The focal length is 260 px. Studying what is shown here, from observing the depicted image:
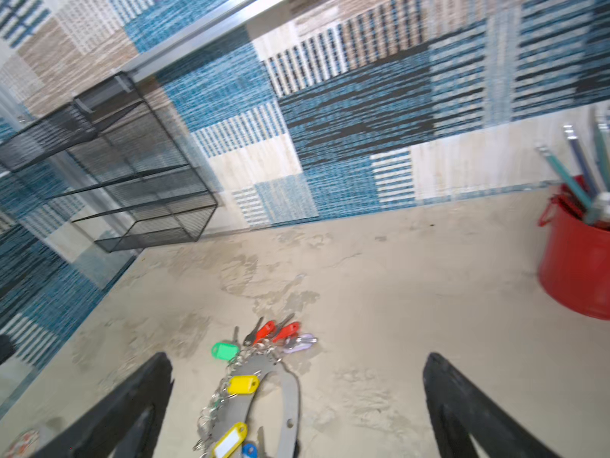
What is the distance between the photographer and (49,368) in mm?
555

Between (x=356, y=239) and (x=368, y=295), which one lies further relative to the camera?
(x=356, y=239)

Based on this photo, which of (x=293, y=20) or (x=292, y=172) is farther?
(x=292, y=172)

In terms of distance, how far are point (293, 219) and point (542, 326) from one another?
0.464 metres

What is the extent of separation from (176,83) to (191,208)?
0.967 feet

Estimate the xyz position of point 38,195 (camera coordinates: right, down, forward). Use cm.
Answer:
(-68.4, -7.9, 63.6)

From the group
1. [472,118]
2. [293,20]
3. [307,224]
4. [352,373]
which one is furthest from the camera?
[307,224]

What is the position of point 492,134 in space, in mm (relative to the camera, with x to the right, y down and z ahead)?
(304, -143, 424)

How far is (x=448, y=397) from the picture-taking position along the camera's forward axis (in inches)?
3.22

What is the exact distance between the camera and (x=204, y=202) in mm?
659

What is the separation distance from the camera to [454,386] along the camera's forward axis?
80 millimetres

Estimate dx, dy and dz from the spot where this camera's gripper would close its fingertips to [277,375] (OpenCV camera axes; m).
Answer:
(-0.036, 0.144, 0.270)

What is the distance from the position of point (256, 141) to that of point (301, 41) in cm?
19.3

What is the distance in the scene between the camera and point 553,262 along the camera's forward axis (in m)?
0.294

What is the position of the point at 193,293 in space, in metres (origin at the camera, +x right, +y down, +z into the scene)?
(-0.246, 0.132, 0.558)

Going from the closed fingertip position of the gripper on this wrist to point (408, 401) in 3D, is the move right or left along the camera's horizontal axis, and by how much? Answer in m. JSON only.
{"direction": "right", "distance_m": 0.119}

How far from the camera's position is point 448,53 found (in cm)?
37.2

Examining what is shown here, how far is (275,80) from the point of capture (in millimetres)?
446

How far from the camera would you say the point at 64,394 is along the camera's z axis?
484 millimetres

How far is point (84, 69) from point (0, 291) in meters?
0.500

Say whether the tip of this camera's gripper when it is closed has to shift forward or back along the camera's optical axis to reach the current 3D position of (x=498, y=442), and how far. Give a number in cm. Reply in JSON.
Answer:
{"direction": "back", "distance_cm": 3.1}

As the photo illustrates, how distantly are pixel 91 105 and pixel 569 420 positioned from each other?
787 mm

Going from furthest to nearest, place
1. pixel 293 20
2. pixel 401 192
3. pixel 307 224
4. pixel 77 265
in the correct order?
1. pixel 77 265
2. pixel 307 224
3. pixel 401 192
4. pixel 293 20

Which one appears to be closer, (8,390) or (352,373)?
(352,373)

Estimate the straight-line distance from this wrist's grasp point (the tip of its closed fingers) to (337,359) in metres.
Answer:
0.284

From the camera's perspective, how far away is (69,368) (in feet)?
1.740

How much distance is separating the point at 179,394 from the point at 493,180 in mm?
625
